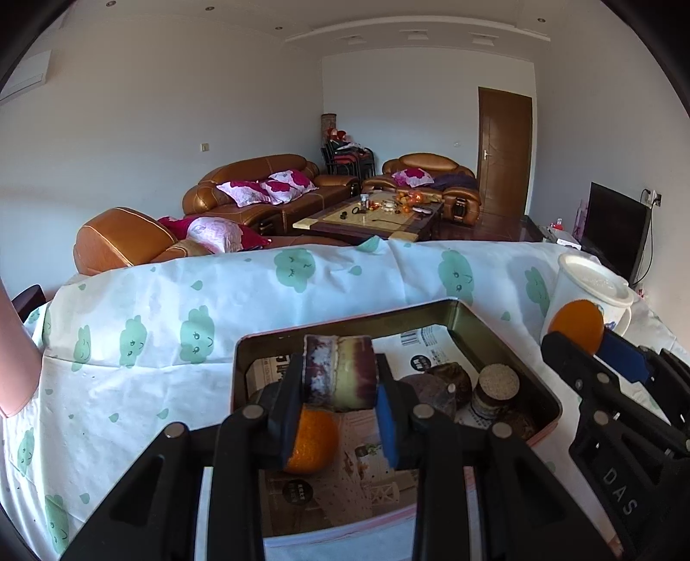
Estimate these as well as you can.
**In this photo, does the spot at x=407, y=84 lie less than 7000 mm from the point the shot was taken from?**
Yes

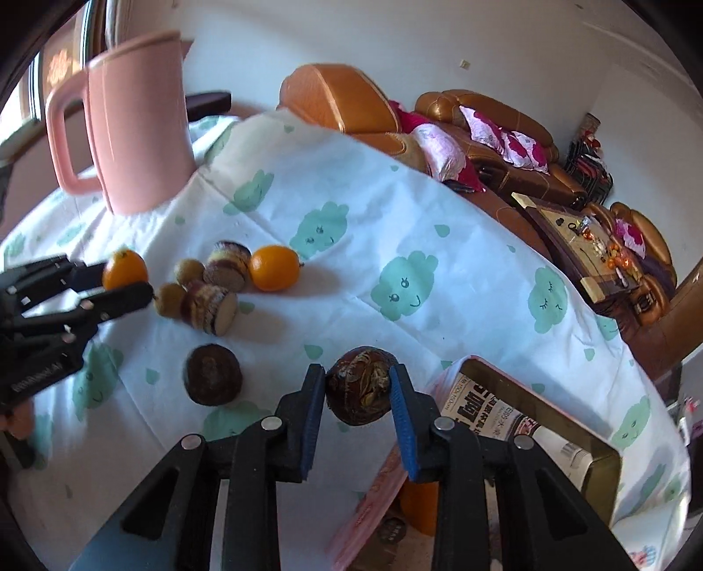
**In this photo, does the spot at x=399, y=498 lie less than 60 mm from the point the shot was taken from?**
No

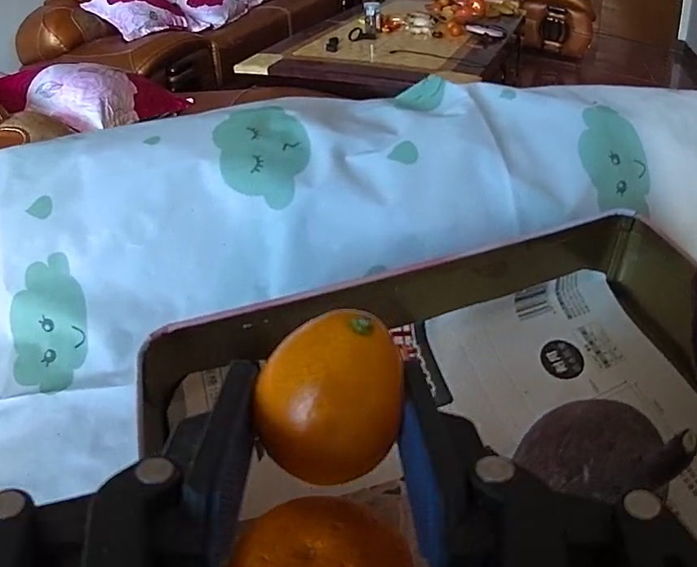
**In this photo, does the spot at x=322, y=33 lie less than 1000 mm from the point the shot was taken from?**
No

